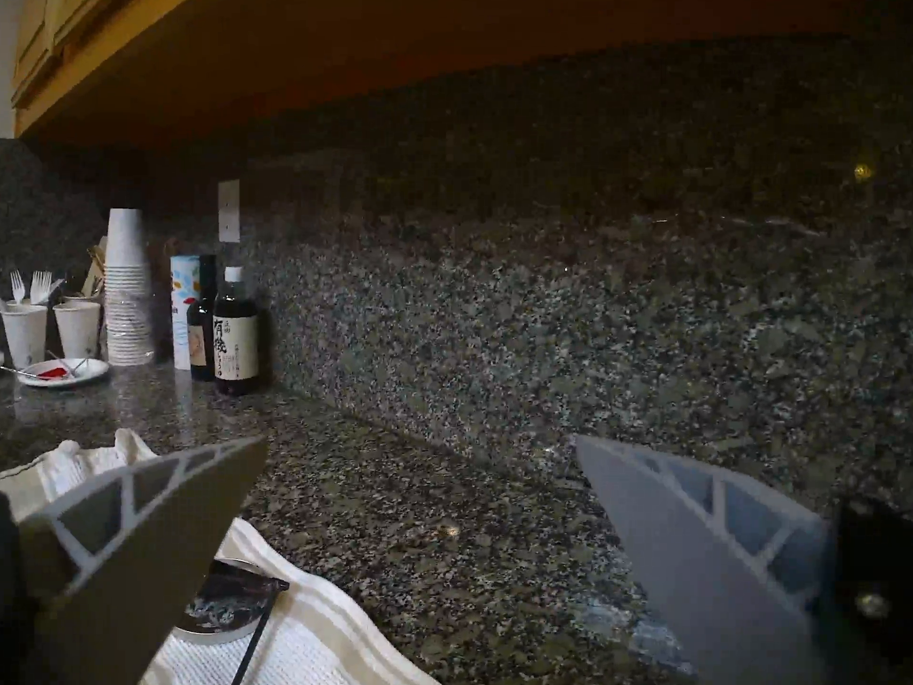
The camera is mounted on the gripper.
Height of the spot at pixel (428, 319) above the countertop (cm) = 16.8
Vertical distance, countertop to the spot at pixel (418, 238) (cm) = 26.7
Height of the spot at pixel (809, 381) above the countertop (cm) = 17.5
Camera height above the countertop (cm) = 26.5
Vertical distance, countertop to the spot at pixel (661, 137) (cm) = 37.0
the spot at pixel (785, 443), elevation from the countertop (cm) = 11.8
